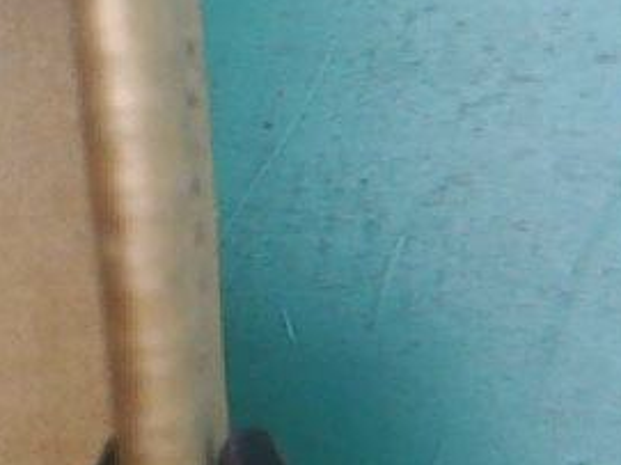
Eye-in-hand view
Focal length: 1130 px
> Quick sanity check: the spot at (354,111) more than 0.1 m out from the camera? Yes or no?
yes
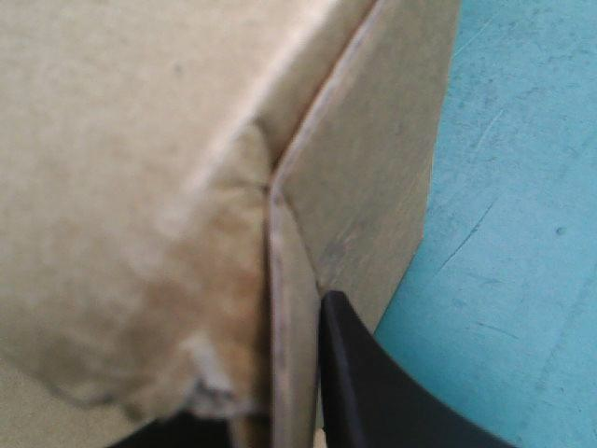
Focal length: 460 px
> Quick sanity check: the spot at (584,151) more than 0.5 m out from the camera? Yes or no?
no
